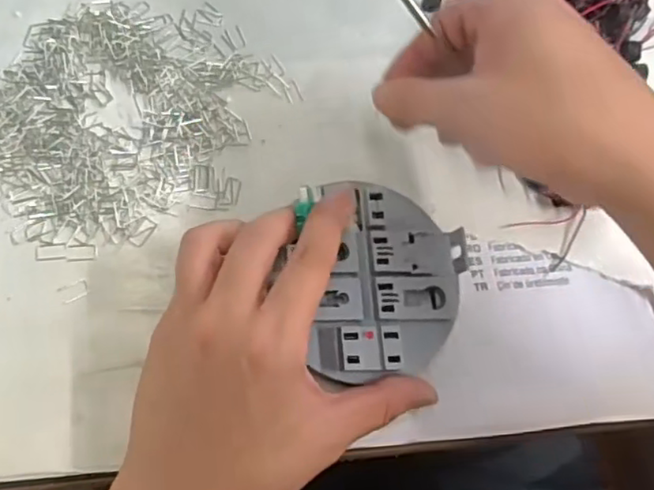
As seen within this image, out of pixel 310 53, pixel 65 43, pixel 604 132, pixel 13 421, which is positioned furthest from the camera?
pixel 310 53

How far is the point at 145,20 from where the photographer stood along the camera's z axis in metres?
0.35

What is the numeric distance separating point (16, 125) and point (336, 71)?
0.19 metres

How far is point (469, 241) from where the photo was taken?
36.4 cm

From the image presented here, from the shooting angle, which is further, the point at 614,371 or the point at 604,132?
the point at 614,371

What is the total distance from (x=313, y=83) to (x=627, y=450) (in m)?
0.56

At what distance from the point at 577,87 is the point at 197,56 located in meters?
0.21

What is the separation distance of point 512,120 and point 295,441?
0.16m

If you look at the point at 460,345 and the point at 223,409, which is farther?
the point at 460,345

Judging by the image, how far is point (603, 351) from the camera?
361 millimetres

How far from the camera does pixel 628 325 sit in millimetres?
365

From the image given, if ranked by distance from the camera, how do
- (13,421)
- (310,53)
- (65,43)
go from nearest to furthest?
(13,421) → (65,43) → (310,53)

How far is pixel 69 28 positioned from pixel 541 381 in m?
0.33

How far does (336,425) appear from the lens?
292mm

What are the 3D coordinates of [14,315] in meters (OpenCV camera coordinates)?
(-0.161, 0.036, 0.299)

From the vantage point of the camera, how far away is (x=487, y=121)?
0.26m

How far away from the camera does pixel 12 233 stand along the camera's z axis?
0.31m

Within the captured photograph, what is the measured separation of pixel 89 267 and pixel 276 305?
4.52 inches

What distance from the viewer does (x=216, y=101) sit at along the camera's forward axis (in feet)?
1.14

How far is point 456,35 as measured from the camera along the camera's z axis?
0.942 ft

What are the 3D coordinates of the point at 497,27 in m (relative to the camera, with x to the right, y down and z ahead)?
(0.069, -0.092, 0.260)

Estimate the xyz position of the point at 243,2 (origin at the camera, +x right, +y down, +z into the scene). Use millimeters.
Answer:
(-53, -154, 368)
